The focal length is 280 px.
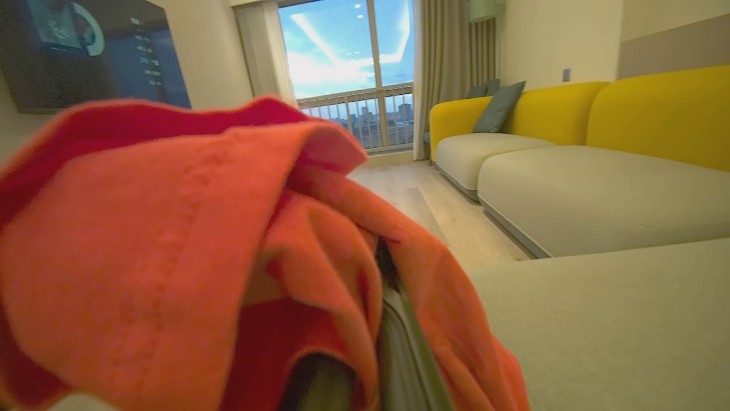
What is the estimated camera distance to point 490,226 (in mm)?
1512

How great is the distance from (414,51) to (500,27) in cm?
99.6

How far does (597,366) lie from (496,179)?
4.069 feet

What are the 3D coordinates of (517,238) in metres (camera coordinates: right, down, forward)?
(0.662, 0.149, 1.214)

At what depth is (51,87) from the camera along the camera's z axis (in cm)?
113.0

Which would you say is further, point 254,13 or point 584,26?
point 254,13

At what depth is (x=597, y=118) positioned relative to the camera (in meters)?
1.469

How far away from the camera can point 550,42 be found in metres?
2.330

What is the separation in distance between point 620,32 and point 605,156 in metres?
1.107

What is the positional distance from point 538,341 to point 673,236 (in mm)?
521

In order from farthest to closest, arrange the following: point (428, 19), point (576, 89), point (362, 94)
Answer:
1. point (362, 94)
2. point (428, 19)
3. point (576, 89)

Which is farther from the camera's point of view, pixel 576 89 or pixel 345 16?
pixel 345 16

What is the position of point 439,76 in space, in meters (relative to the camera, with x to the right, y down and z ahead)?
(0.945, -1.590, 3.497)

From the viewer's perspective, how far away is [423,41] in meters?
3.362

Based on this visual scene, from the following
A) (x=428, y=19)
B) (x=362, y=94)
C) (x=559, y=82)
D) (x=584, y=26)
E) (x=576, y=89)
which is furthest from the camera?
(x=362, y=94)

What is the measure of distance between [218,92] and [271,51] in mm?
1088

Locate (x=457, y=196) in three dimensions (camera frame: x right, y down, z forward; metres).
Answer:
(0.682, -0.060, 2.073)

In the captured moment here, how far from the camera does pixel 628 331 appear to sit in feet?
1.044

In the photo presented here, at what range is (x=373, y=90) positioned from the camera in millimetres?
3849

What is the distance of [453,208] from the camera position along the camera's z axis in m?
1.853

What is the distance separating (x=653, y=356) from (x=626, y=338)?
0.099 ft

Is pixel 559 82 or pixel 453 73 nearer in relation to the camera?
pixel 559 82

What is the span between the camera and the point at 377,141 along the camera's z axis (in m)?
4.105
